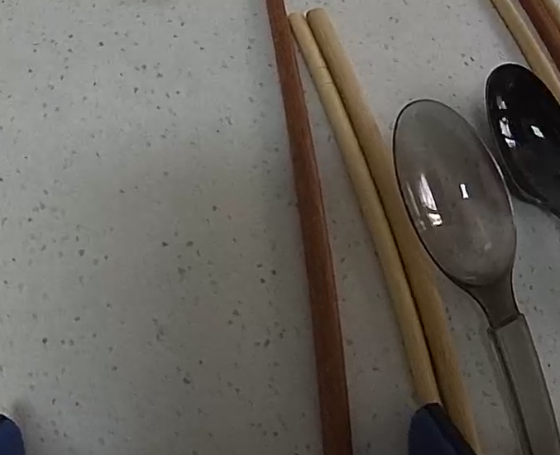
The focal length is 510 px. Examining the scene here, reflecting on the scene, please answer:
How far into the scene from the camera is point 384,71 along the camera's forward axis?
14.6cm

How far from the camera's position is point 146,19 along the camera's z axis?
14.3cm

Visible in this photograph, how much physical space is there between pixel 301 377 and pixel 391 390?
23 mm

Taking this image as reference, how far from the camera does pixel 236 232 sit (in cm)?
12.6

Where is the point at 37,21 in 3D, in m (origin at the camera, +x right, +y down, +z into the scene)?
(-0.074, -0.068, 0.140)

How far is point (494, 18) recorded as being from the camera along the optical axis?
6.33 inches

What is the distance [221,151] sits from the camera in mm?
132

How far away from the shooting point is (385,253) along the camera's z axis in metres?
0.13

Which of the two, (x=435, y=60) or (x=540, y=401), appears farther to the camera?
(x=435, y=60)

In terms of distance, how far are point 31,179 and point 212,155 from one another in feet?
0.16

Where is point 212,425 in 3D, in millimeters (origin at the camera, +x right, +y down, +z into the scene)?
(-15, 46, 112)

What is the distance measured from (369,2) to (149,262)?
0.357 feet

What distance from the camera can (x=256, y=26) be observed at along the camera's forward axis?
0.15 meters

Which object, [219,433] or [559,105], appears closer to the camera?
[219,433]

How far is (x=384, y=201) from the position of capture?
13.3cm

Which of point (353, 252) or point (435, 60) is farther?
point (435, 60)

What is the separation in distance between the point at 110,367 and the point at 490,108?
0.12m
